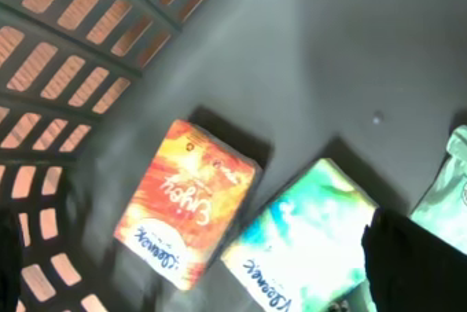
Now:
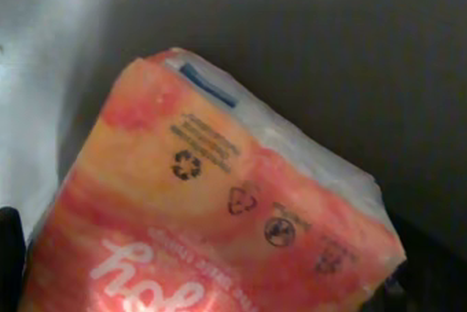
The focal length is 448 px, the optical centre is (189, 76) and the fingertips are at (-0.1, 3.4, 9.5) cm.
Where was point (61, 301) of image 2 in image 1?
[149, 200]
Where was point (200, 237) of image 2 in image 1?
[194, 170]
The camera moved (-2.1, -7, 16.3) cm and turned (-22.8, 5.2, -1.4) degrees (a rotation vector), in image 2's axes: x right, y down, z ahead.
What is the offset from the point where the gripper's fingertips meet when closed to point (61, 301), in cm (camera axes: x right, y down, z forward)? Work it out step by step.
In image 1: (149, 200)
Lens distortion: small
Without the rotation = (149, 200) rotated by (22.8, -5.2, 1.4) degrees = (108, 17)
Disparity in y = 17 - 301 = -284 px
Pixels from centre = 17 - 76 = -59 px
Depth = (focal length * move down - pixels from centre * move ahead) / disparity = (448 * (-7) - (-59) * 16.3) / (-284) = (-3136 - (-961.7)) / (-284) = -2174.3 / (-284) = 7.7 cm
Right of the camera = (x - centre x) * depth / focal length = (61 - 189) * 7.7 / 448 = -2.2 cm
Down from the camera = (y - centre y) * depth / focal length = (301 - 76) * 7.7 / 448 = 3.9 cm
From the fingertips = (right, down, depth) - fingertips = (-2.2, 3.9, 7.7) - (-0.1, 3.4, 9.5) = (-2.1, 0.5, -1.8) cm
Is that point where the fingertips would close? maybe
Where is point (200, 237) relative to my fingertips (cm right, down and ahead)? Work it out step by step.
In image 1: (194, 170)
Lens distortion: small
Without the rotation = (194, 170) rotated by (22.8, -5.2, 1.4) degrees = (153, -11)
Disparity in y = -11 - 237 = -248 px
Pixels from centre = -11 - 76 = -87 px
Depth = (focal length * move down - pixels from centre * move ahead) / disparity = (448 * (-7) - (-87) * 16.3) / (-248) = (-3136 - (-1418.1)) / (-248) = -1717.9 / (-248) = 6.9 cm
Right of the camera = (x - centre x) * depth / focal length = (200 - 189) * 6.9 / 448 = 0.2 cm
Down from the camera = (y - centre y) * depth / focal length = (237 - 76) * 6.9 / 448 = 2.5 cm
From the fingertips = (right, down, depth) - fingertips = (0.2, 2.5, 6.9) - (-0.1, 3.4, 9.5) = (0.3, -0.9, -2.6) cm
Is that point where the fingertips would close? no
